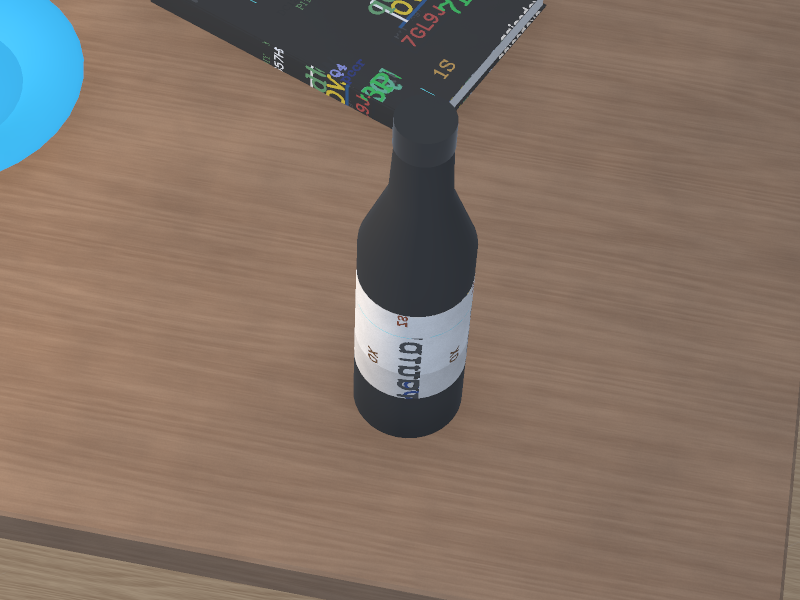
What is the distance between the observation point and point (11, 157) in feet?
3.863

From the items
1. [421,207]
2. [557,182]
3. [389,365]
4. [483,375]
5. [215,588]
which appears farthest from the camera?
[215,588]

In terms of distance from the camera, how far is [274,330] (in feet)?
3.707

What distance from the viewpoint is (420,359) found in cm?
102.9

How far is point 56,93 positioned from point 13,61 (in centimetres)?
4.5

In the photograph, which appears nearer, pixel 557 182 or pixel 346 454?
pixel 346 454

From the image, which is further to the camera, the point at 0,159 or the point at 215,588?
the point at 215,588

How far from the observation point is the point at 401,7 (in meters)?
1.252

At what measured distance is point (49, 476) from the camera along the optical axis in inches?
42.16

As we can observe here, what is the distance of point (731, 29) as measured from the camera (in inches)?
50.19

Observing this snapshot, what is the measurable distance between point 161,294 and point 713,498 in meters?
0.329

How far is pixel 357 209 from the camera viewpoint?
1182 mm

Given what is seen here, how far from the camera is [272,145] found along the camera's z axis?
47.54 inches

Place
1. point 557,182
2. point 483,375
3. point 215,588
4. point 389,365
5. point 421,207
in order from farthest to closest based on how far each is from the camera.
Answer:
point 215,588
point 557,182
point 483,375
point 389,365
point 421,207

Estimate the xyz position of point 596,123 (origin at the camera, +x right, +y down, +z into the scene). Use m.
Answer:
(0.120, -0.108, 1.226)

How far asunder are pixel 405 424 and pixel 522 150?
0.710 feet

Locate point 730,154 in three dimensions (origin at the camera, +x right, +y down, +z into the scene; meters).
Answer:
(0.200, -0.088, 1.215)

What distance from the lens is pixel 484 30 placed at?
4.077ft

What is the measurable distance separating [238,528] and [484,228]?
242 mm

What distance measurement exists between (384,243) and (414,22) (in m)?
0.309

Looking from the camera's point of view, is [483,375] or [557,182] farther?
[557,182]

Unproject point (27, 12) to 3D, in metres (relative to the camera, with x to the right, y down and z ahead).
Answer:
(-0.231, -0.178, 1.247)

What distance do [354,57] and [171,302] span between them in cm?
20.1
